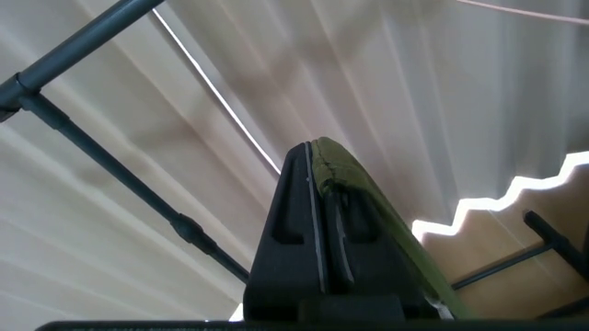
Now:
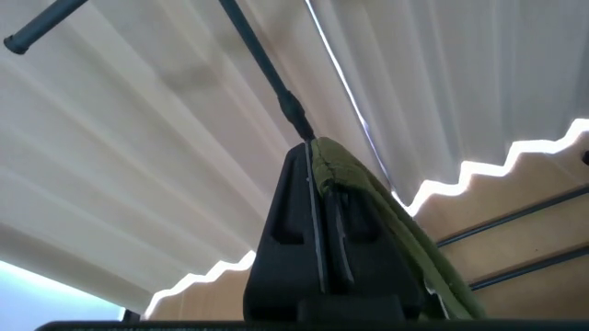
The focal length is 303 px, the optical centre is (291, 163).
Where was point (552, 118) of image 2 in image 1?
[491, 181]
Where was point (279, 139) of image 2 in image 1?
[215, 220]
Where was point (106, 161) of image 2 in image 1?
[36, 249]
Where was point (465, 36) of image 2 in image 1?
[388, 118]
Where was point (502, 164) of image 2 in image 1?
[450, 224]
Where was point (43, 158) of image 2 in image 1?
out of view
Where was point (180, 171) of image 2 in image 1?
[119, 252]
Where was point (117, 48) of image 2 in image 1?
[30, 151]
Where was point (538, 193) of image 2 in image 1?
[486, 255]
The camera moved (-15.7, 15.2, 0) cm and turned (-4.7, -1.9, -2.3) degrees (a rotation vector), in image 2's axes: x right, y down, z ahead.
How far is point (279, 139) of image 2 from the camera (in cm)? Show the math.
Match in image 1: (215, 220)
Lens distortion: small
Corrected for the turn = (215, 220) rotated by (4.7, 1.9, 2.3) degrees = (225, 191)
Disparity in x = 225 - 279 = -54 px
Pixels from centre = 225 - 291 = -66 px
Depth = (focal length · move right - pixels from centre · move ahead) / disparity = (303 · (-15.7) - (-66) · 0) / (-54) = (-4757.1 - 0) / (-54) = -4757.1 / (-54) = 88.1 cm
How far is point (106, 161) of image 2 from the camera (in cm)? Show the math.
Match in image 1: (36, 249)
Lens distortion: small
Corrected for the turn = (36, 249) rotated by (4.7, 1.9, 2.3) degrees = (54, 211)
Disparity in x = 54 - 106 = -52 px
Pixels from centre = 54 - 291 = -237 px
Depth = (focal length · move right - pixels from centre · move ahead) / disparity = (303 · (-15.7) - (-237) · 0) / (-52) = (-4757.1 - 0) / (-52) = -4757.1 / (-52) = 91.5 cm
